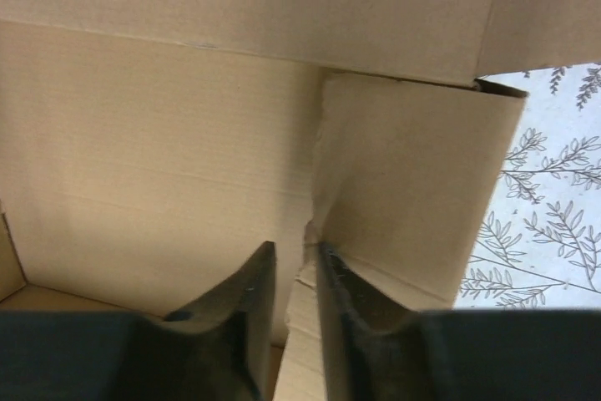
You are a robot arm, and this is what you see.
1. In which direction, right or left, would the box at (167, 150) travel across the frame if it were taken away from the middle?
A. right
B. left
B.
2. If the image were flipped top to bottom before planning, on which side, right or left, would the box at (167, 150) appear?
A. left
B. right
A.
